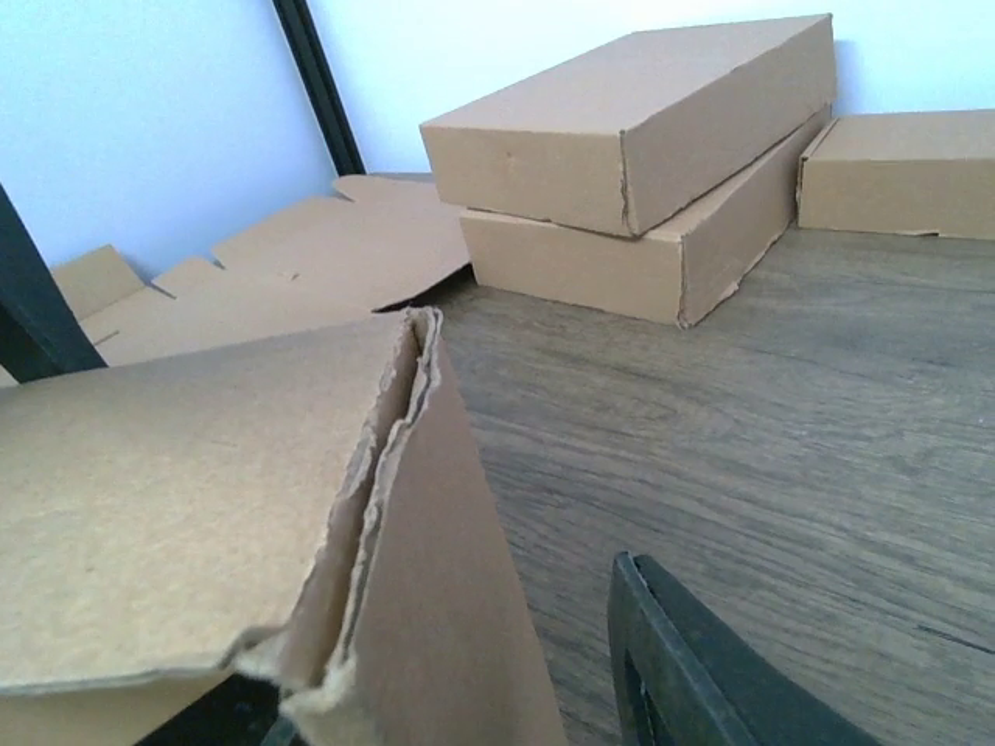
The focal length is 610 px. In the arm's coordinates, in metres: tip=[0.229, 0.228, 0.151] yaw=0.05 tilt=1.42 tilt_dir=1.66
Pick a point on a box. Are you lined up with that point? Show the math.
Box: pixel (602, 143)
Where the gripper would land if it went straight down: (504, 591)
Gap right in the image ≈ 0.052 m
Gap up in the image ≈ 0.287 m
Image right, in the arm's axes = (cos(yaw), sin(yaw)) = (cos(0.05), sin(0.05)) = (0.999, 0.050)
Image up, in the arm's axes = (-sin(yaw), cos(yaw)) = (-0.050, 0.999)
Move = gap right × image right + gap up × image up = 0.052 × (0.999, 0.050) + 0.287 × (-0.050, 0.999) = (0.038, 0.289) m
Goal = tip + move = (0.229, 0.228) + (0.038, 0.289) = (0.267, 0.517) m
Length of the move = √(0.038² + 0.289²) = 0.291 m
Lined up (within 0.02 m)? 0.291 ≥ 0.02, so no
